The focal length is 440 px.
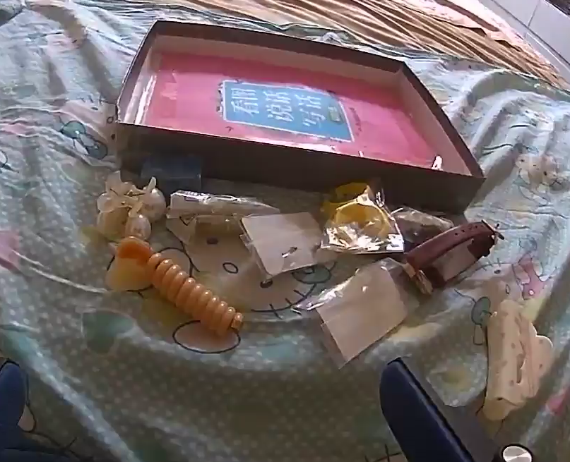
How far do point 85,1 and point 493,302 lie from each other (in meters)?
0.646

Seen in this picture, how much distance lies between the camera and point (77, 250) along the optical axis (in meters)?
0.240

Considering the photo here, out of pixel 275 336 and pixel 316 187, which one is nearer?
pixel 275 336

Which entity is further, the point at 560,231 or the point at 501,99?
the point at 501,99

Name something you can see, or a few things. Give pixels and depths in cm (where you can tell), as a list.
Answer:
- shallow dark box [342, 166]: 31.9 cm
- brown-strap watch [448, 253]
- orange spiral hair clip [193, 293]: 23.0 cm
- yellow packet [363, 219]: 28.0 cm

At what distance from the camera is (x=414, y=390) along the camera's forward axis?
9.9 centimetres

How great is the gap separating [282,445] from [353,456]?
0.141ft

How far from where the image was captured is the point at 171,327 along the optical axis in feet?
0.745

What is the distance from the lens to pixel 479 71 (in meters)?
0.655

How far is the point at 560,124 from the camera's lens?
0.611 m

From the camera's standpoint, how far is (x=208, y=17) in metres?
0.551

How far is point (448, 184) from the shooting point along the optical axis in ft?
1.133

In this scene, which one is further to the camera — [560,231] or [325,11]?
[325,11]

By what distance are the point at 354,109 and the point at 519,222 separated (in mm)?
204

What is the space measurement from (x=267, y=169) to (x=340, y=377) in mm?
158

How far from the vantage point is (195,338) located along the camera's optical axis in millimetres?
226

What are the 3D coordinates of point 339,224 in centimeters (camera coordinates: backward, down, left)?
(-27.7, -0.4, -3.5)

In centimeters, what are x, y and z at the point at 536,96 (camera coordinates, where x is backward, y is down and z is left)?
(-68.0, -24.4, -47.5)
